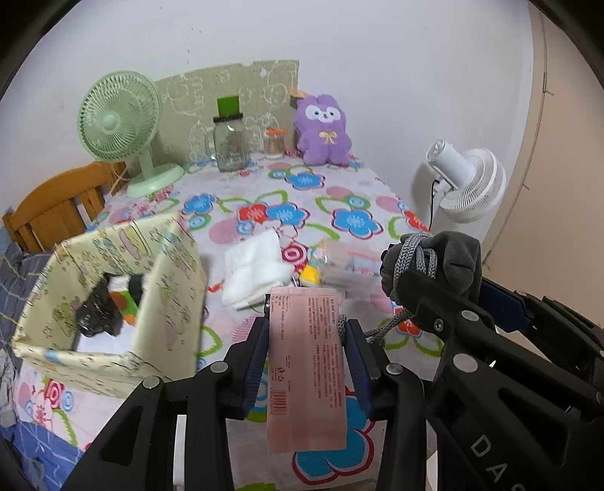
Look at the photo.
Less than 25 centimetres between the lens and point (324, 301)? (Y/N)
Y

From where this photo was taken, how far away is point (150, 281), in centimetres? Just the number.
13.5

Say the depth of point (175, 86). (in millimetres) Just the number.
423

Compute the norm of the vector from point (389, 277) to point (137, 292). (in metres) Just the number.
0.215

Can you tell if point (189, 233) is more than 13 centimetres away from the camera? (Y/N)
Y

